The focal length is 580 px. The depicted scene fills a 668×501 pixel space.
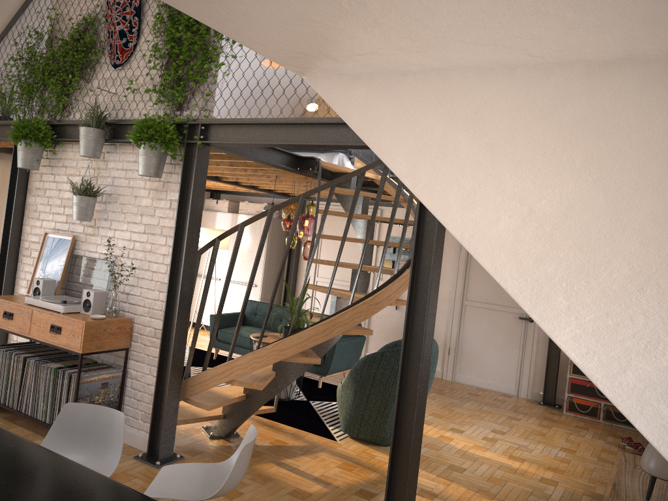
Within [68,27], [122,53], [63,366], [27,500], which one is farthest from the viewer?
[68,27]

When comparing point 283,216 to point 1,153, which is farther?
point 1,153

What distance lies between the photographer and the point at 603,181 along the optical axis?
47.5 inches

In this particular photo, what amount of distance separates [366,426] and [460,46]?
4377 millimetres

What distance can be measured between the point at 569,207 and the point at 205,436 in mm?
4328

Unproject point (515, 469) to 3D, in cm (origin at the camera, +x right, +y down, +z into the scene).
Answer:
(154, 207, 490)

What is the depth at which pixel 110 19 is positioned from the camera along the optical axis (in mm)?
4863

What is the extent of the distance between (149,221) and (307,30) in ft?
11.9

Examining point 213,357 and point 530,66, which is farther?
point 213,357

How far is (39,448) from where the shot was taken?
6.57 feet

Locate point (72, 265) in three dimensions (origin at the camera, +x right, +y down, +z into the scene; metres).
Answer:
(-2.25, 0.34, 4.96)

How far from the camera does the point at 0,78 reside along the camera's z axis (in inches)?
227

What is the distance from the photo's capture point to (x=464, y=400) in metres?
7.02

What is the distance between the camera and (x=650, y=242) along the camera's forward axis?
3.78 ft

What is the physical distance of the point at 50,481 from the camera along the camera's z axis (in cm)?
177

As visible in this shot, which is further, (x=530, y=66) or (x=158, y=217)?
(x=158, y=217)

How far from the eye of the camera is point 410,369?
3.33 meters

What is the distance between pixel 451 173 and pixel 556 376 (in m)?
6.71

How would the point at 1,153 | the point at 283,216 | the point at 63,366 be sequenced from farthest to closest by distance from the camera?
1. the point at 1,153
2. the point at 283,216
3. the point at 63,366

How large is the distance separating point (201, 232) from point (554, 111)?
7.27 metres

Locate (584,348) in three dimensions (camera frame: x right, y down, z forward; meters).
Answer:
(0.52, 0.25, 1.20)

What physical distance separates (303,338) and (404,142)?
2926 mm

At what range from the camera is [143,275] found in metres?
4.55
